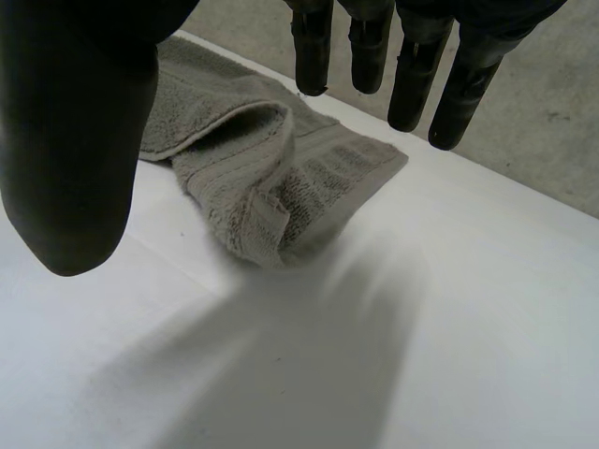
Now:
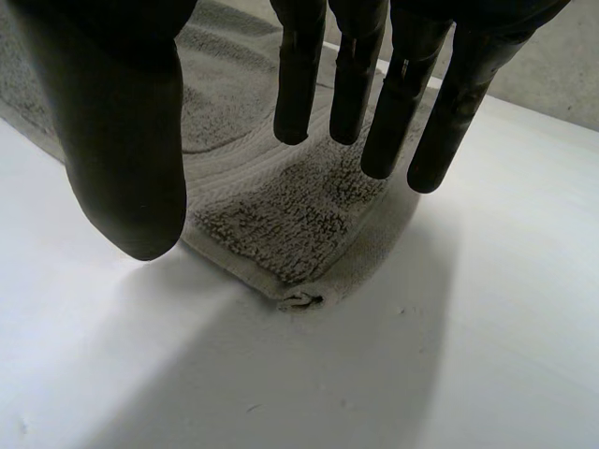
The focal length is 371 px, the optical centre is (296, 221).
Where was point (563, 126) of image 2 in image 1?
[501, 181]
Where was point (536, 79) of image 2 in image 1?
[481, 137]
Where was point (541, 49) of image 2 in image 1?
[485, 111]
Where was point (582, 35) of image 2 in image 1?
[518, 103]
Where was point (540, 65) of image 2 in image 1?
[484, 125]
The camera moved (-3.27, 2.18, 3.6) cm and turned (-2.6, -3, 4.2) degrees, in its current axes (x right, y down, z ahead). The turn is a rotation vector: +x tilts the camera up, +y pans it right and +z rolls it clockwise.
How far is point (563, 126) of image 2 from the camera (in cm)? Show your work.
Same point in image 1: (501, 181)
Lens distortion: small
Without the rotation = (501, 181) rotated by (2.6, 3, -4.2) degrees = (524, 146)
Disparity in x = 524 - 563 = -39 px
Pixels from centre = 524 - 296 = 228 px
Depth = (focal length * move right - pixels from centre * move ahead) / disparity = (371 * (-3.27) - 228 * 3.6) / (-39) = (-1213.17 - 820.8) / (-39) = -2033.97 / (-39) = 52.2 cm
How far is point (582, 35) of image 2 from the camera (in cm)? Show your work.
Same point in image 1: (518, 103)
Lens distortion: small
Without the rotation = (518, 103) rotated by (2.6, 3, -4.2) degrees = (539, 62)
Disparity in x = 539 - 582 = -43 px
Pixels from centre = 539 - 296 = 243 px
Depth = (focal length * move right - pixels from centre * move ahead) / disparity = (371 * (-3.27) - 243 * 3.6) / (-43) = (-1213.17 - 874.8) / (-43) = -2087.97 / (-43) = 48.6 cm
